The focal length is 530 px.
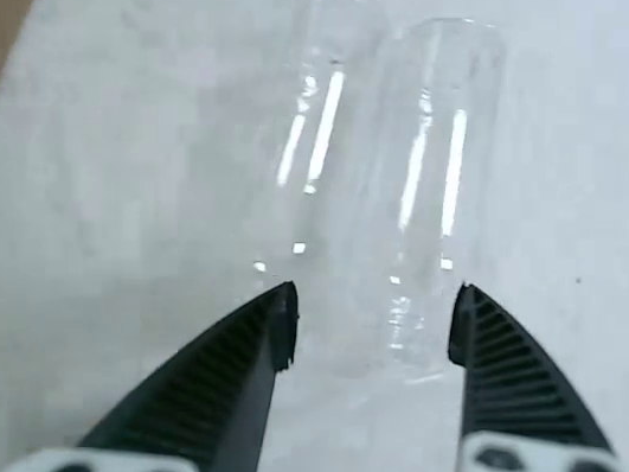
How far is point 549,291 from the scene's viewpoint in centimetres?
20.0

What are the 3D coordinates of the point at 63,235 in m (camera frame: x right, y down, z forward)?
(-0.082, 0.000, 0.179)

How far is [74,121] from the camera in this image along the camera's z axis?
19.3 cm

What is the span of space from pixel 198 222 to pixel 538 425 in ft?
0.44

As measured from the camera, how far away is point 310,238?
192 millimetres

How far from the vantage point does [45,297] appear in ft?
0.57

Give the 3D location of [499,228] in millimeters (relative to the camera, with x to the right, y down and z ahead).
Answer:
(72, -3, 205)

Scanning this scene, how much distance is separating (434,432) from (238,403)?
4.17 inches

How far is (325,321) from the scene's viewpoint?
0.18m

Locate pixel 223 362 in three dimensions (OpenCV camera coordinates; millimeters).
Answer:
(-18, 25, 106)

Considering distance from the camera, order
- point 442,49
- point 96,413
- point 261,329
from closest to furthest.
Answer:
point 261,329
point 96,413
point 442,49

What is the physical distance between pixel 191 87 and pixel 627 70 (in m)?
0.20

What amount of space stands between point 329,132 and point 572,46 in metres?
0.13

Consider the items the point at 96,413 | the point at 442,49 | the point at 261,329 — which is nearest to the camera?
the point at 261,329

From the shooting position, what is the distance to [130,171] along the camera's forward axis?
0.623 feet

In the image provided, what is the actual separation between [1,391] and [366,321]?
0.11 m

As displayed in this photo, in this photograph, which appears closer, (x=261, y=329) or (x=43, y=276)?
(x=261, y=329)

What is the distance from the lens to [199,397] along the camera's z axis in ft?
0.31

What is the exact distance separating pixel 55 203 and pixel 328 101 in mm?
105

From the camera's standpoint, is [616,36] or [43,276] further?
[616,36]

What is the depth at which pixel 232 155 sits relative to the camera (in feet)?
0.65

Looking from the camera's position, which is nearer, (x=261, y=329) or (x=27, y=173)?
(x=261, y=329)

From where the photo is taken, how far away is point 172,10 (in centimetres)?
21.5
